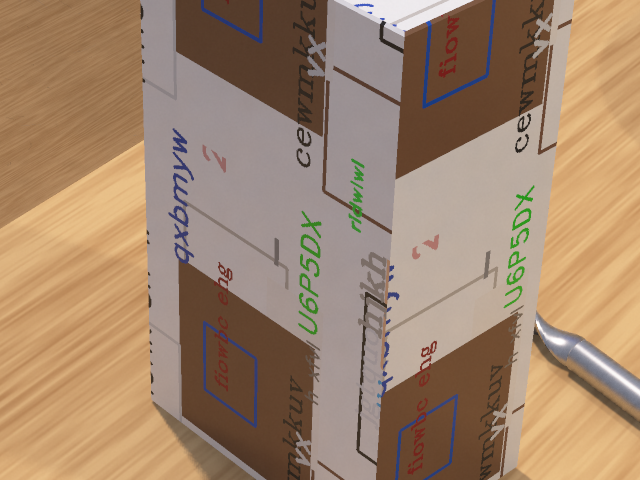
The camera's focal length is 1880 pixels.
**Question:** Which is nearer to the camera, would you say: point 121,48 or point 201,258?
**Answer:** point 201,258

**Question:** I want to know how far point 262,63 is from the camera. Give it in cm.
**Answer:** approx. 47.3 cm

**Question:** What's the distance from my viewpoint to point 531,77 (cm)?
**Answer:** approx. 47.4 cm

